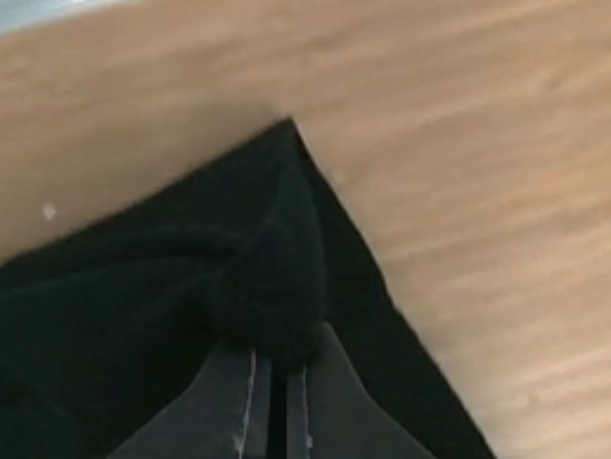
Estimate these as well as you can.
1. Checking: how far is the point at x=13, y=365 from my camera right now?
10.1 inches
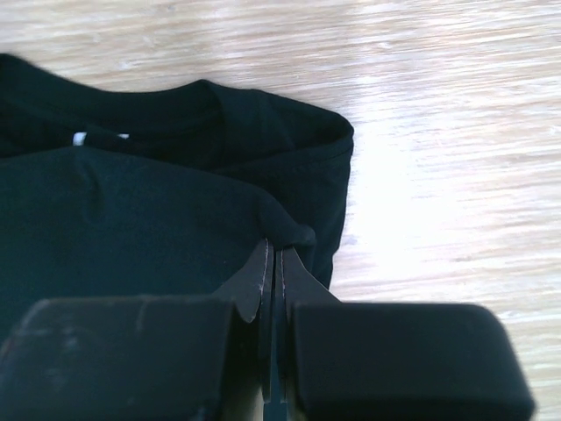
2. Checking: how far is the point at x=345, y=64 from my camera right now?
8.2 inches
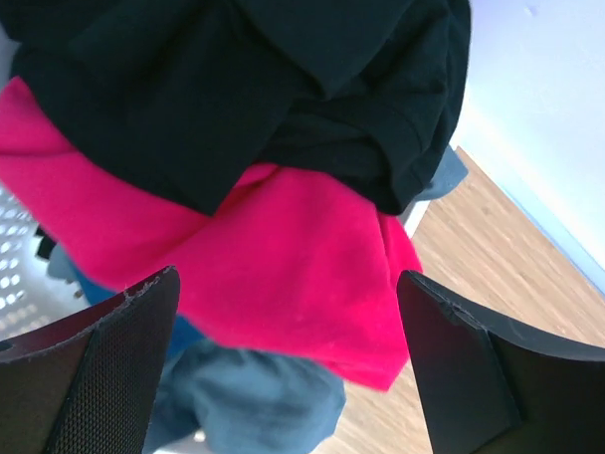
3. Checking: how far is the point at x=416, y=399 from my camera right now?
14.4 inches
